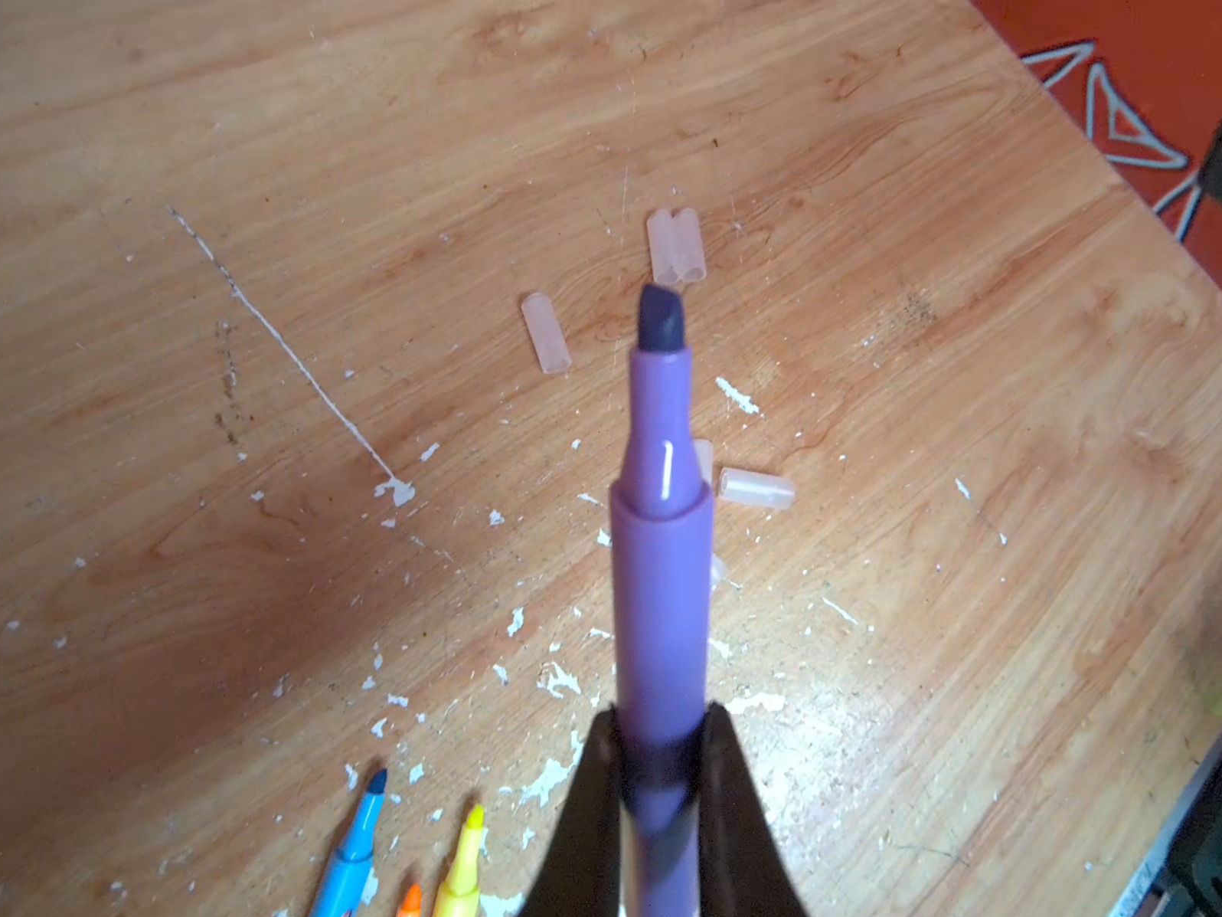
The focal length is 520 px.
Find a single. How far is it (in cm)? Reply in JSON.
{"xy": [545, 333], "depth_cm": 26.7}
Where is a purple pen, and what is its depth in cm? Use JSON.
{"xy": [660, 558], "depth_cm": 7.0}
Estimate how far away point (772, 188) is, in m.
0.330
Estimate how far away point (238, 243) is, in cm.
25.4
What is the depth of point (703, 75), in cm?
34.4
